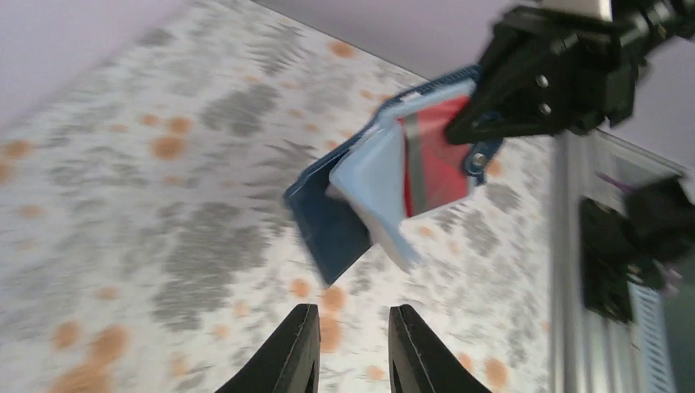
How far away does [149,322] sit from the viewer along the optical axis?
34.6 cm

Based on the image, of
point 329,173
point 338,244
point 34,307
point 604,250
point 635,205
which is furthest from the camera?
point 604,250

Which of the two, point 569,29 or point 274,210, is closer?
point 569,29

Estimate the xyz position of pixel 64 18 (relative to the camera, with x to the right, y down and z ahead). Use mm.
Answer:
(-347, -216, 428)

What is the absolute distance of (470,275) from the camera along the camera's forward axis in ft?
1.515

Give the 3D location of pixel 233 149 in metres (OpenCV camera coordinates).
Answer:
(-0.156, -0.062, 0.480)

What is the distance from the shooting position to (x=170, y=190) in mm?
427

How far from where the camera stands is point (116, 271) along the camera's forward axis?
0.363 m

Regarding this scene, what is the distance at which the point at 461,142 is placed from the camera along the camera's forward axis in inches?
9.60

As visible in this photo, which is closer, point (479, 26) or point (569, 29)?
point (569, 29)

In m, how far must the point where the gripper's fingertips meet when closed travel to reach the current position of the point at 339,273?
0.162

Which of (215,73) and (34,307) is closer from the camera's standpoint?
(34,307)

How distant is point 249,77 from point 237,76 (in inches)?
0.74

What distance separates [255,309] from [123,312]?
126 millimetres

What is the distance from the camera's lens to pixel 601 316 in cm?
47.0

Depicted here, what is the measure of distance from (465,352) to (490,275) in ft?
0.367

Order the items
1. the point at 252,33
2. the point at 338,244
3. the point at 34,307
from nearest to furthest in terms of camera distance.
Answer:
the point at 338,244 < the point at 34,307 < the point at 252,33

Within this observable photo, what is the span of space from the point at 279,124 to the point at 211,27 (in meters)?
0.243

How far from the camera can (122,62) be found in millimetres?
517

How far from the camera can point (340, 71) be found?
0.623 meters

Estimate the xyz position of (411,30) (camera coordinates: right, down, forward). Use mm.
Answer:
(122, -324, 695)

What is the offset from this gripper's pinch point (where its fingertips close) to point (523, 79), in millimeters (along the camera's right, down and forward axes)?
(105, -106, 121)

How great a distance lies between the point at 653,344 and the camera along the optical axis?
1.526ft

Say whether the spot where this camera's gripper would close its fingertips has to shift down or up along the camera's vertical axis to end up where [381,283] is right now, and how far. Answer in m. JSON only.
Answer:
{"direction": "down", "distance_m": 0.071}

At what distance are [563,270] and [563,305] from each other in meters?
0.054

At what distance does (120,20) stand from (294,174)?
1.116 ft

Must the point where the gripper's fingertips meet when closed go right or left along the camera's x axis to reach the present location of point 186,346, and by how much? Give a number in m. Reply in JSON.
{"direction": "left", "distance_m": 0.160}
